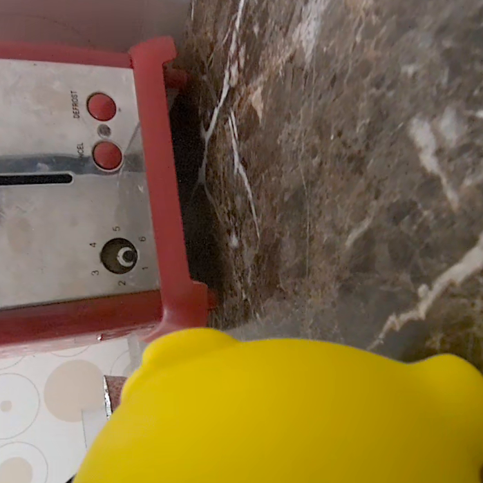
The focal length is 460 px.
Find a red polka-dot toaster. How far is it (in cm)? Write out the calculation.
Position in the image: (21, 206)
Endpoints: (20, 43), (39, 341)
Apparent size = sqrt((39 - 20)**2 + (341 - 43)**2) = 299 px
Physical size ~ 15.8 cm
Depth = focal length * physical size / apparent size = 460 * 15.8 / 299 = 24.3 cm
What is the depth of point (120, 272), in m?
0.272
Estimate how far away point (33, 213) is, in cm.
25.5
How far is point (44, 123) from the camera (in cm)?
26.3
